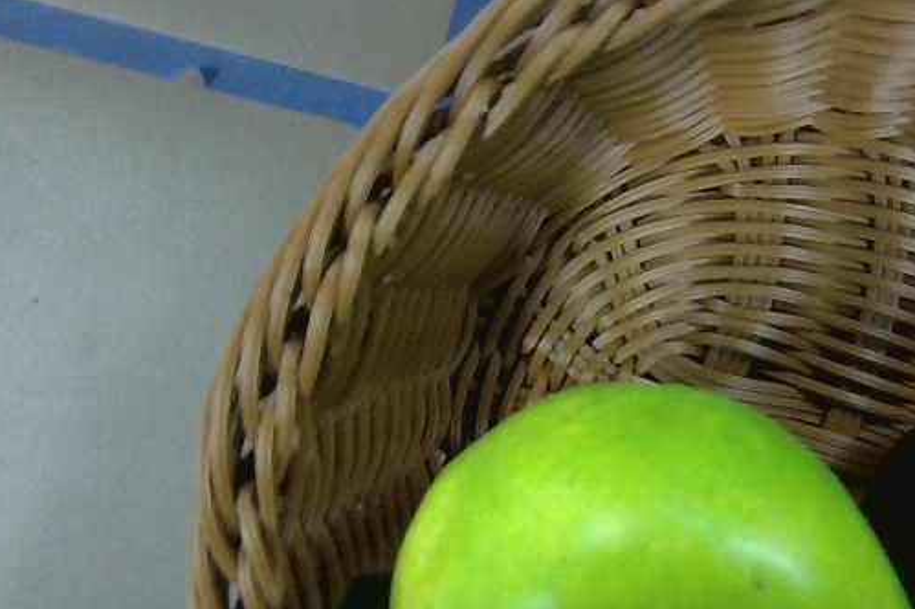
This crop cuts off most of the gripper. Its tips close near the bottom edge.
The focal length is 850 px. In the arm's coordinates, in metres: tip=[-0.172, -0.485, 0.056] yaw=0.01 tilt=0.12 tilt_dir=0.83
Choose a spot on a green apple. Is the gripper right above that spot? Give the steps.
Green apple: pixel (651, 564)
Going straight down, the gripper lands at: (633, 595)
Offset right in the image ≈ -0.004 m
Offset up in the image ≈ 0.022 m
Image right, in the arm's axes = (cos(yaw), sin(yaw)) = (cos(0.01), sin(0.01)) = (1.000, 0.010)
Image up, in the arm's axes = (-sin(yaw), cos(yaw)) = (-0.010, 1.000)
Move = offset right × image right + offset up × image up = -0.004 × (1.000, 0.010) + 0.022 × (-0.010, 1.000) = (-0.004, 0.022) m
Goal = tip + move = (-0.172, -0.485) + (-0.004, 0.022) = (-0.176, -0.463) m
Distance to move = √((-0.004)² + 0.022²) = 0.022 m
Lined up (within 0.02 m)? 0.022 ≥ 0.02, so no
